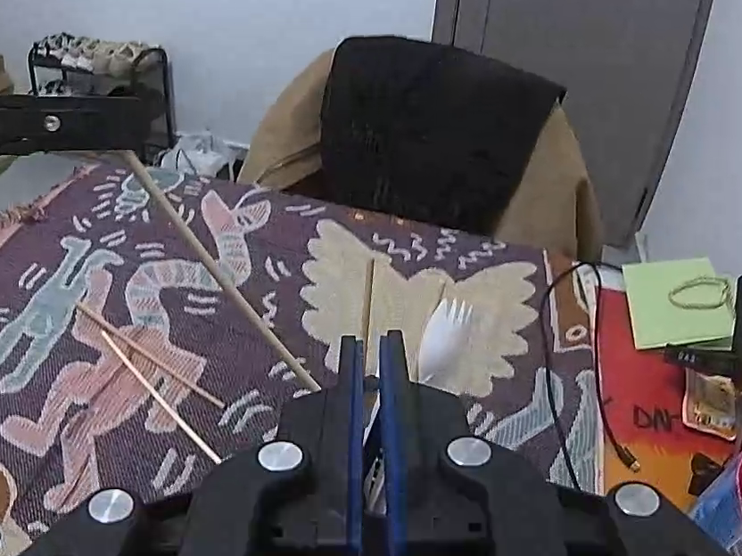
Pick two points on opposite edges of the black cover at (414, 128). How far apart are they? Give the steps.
Actual size ~ 29.2 cm
Opposite edges: (322, 108), (531, 155)
Size in pixels = sqrt((531 - 322)**2 + (155 - 108)**2) = 214 px
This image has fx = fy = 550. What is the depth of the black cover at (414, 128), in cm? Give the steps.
Depth = focal length * actual size / size in pixels = 550 * 29.2 / 214 = 75.0 cm
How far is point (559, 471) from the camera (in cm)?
38.3
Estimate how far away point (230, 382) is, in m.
0.447
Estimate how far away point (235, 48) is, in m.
1.917
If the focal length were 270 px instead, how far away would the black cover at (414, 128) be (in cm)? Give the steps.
Depth = focal length * actual size / size in pixels = 270 * 29.2 / 214 = 36.8 cm
